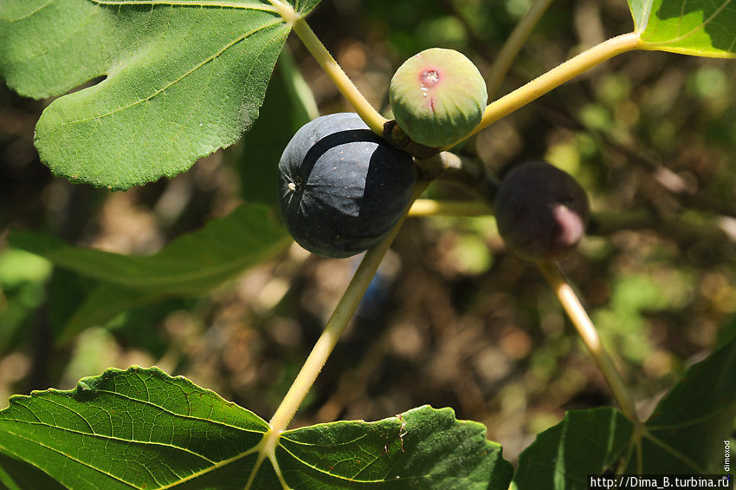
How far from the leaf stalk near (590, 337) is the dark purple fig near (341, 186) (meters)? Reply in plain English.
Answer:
As the crow flies, the dark purple fig near (341, 186) to the leaf stalk near (590, 337) is 0.100 meters.
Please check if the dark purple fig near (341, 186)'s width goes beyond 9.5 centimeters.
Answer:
no
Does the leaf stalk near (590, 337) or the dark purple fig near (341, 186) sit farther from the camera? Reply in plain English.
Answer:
Between the leaf stalk near (590, 337) and the dark purple fig near (341, 186), the greater distance from the camera belongs to the leaf stalk.
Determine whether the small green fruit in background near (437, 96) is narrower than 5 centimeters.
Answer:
yes
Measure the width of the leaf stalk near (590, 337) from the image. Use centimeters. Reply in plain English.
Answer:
The breadth of the leaf stalk near (590, 337) is about 0.6 centimeters.
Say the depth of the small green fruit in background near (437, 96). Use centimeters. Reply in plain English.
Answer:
The estimated depth of the small green fruit in background near (437, 96) from the camera is 25.0 centimeters.
